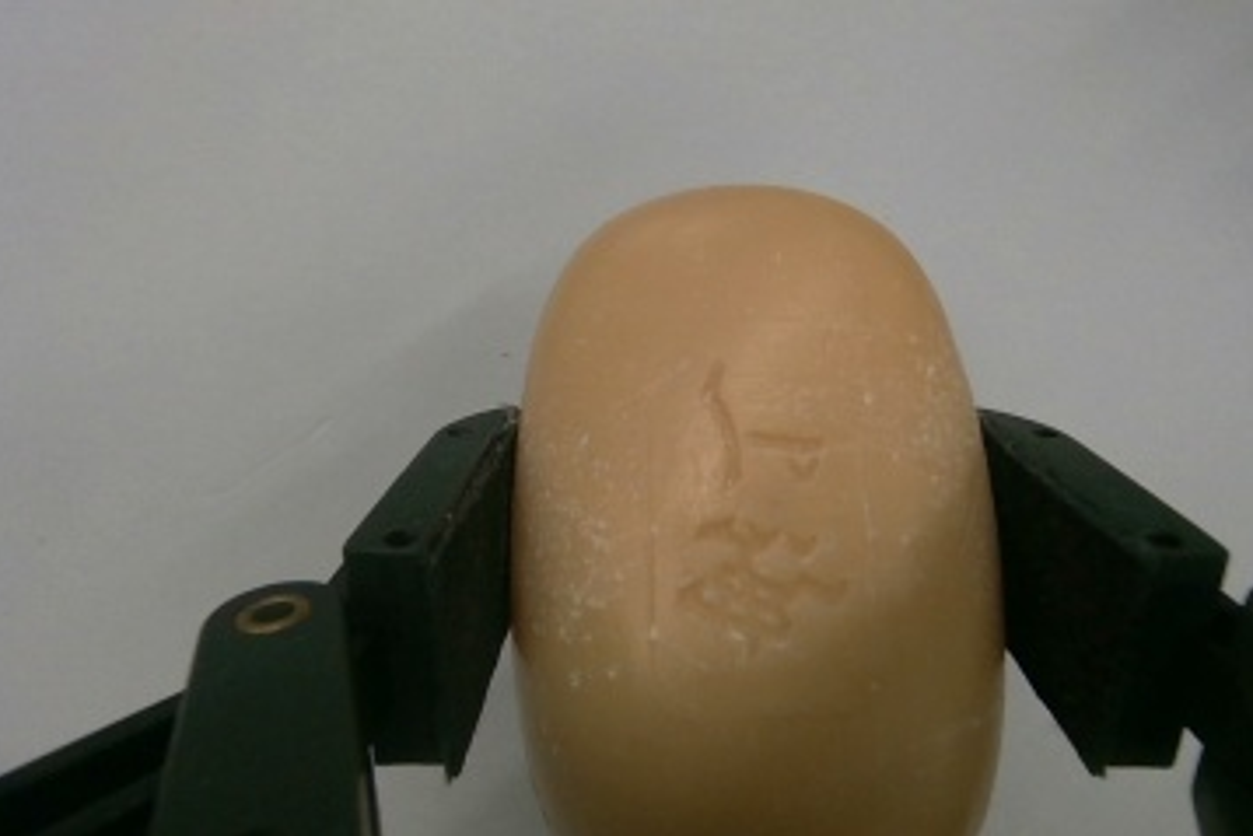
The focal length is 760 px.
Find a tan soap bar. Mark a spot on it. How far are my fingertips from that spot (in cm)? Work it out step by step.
Where the fingertips would meet: pixel (726, 470), depth ~ 11.4 cm
Tan soap bar: pixel (757, 585), depth ~ 7.2 cm
Ahead = object depth - fingertip depth = 7.2 - 11.4 = -4.2 cm
Right of the fingertips ~ 0.0 cm
Down from the fingertips ~ 0.8 cm
Distance = sqrt(ahead**2 + right**2 + down**2) = sqrt((-4.2)**2 + 0.0**2 + 0.8**2) = 4.3 cm
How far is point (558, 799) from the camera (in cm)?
7.8
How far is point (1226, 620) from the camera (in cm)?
6.7
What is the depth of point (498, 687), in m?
0.12
